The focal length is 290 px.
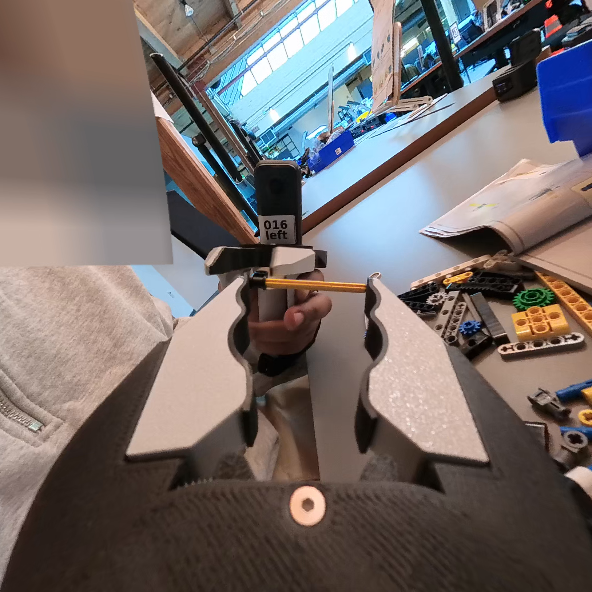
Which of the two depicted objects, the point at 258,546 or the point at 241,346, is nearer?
the point at 258,546

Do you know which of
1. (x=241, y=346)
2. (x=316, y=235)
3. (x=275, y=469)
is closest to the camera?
(x=241, y=346)

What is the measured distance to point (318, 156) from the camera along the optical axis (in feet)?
6.451

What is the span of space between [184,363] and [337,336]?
230 mm

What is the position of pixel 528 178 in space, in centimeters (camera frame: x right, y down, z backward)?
(25.2, -12.6, -30.8)

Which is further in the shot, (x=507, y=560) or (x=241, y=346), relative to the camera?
(x=241, y=346)

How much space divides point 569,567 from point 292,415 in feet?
0.770

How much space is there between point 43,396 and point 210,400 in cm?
18.3

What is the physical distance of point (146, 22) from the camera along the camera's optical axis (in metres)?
3.990

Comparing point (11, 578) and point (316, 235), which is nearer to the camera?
point (11, 578)

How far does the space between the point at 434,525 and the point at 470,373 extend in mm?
44

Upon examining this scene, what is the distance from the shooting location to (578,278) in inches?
6.58

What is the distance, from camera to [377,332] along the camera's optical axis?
9.9cm

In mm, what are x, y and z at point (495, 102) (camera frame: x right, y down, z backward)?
(475, -456, -686)

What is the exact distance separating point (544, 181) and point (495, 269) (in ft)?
0.372

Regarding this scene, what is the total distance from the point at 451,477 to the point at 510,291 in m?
0.188

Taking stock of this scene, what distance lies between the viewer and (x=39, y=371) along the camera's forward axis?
19.6cm

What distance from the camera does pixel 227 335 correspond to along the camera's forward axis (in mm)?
95

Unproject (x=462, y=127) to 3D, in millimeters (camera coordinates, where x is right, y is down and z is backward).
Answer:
(395, -396, -685)

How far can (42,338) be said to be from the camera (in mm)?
209

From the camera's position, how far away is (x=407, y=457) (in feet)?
0.207

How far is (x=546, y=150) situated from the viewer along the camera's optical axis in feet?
1.123

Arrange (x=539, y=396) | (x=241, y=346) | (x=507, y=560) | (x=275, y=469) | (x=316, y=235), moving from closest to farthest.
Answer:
(x=507, y=560) < (x=241, y=346) < (x=539, y=396) < (x=275, y=469) < (x=316, y=235)
